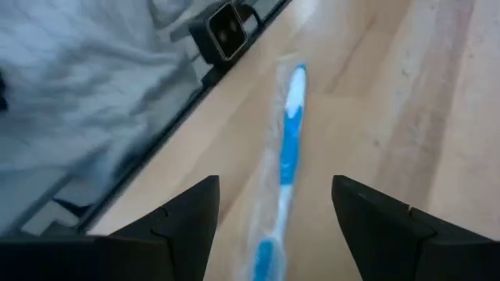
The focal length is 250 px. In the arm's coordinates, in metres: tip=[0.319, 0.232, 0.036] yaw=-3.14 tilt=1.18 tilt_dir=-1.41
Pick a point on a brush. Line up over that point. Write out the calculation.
Brush: at (289, 148)
Going straight down, the gripper lands at: (294, 222)
Gap right in the picture ≈ 0.003 m
Gap up in the picture ≈ 0.047 m
Picture right, in the arm's axes = (cos(yaw), sin(yaw)) = (cos(-3.14), sin(-3.14)) = (-1.000, -0.002)
Picture up, in the arm's axes = (-sin(yaw), cos(yaw)) = (0.002, -1.000)
Move = gap right · picture right + gap up · picture up = 0.003 · (-1.000, -0.002) + 0.047 · (0.002, -1.000) = (-0.003, -0.047) m
Goal = tip + move = (0.319, 0.232) + (-0.003, -0.047) = (0.316, 0.185) m
Distance to move = √((-0.003)² + (-0.047)²) = 0.047 m
Lined up before moving (within 0.02 m)? 0.047 ≥ 0.02, so no
